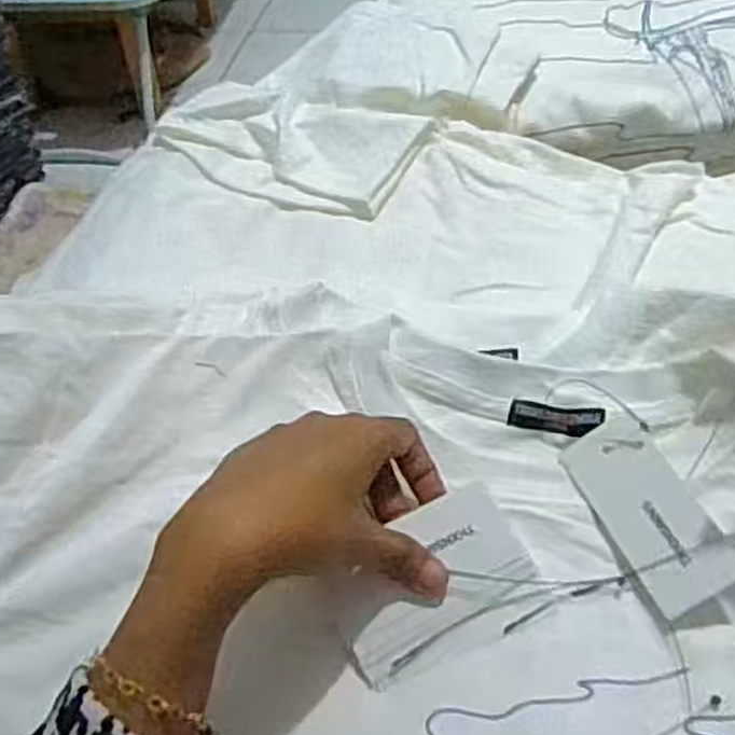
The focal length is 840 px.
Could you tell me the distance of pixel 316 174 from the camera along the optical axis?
55.4 cm

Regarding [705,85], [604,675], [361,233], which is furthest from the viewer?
[705,85]

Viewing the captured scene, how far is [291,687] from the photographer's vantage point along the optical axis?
14.88 inches

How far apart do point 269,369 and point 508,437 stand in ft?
0.426

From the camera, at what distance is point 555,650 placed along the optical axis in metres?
0.372

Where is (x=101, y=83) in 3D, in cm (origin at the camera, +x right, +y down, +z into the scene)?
(-44.9, -48.0, 137.8)

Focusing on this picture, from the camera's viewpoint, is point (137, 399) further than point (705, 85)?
No

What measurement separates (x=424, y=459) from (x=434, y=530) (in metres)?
0.033

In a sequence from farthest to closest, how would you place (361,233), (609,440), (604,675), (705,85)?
(705,85), (361,233), (609,440), (604,675)

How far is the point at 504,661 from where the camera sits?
37.2 centimetres

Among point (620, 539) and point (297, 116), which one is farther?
point (297, 116)

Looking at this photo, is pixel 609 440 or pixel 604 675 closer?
pixel 604 675

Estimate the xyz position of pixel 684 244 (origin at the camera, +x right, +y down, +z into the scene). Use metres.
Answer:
(0.186, -0.073, 0.503)

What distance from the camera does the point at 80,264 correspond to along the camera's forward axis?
493mm

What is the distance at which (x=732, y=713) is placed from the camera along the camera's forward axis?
0.350m

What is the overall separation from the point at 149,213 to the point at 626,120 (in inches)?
13.49

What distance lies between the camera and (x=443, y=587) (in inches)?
15.01

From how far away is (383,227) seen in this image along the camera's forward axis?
529 millimetres

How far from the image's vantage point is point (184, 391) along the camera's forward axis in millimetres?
441

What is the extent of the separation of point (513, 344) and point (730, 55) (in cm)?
34.2

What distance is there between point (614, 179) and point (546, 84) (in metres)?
0.100

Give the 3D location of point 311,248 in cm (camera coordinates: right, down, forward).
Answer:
(-3.5, -7.5, 52.7)

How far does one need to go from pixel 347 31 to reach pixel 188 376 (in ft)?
1.116
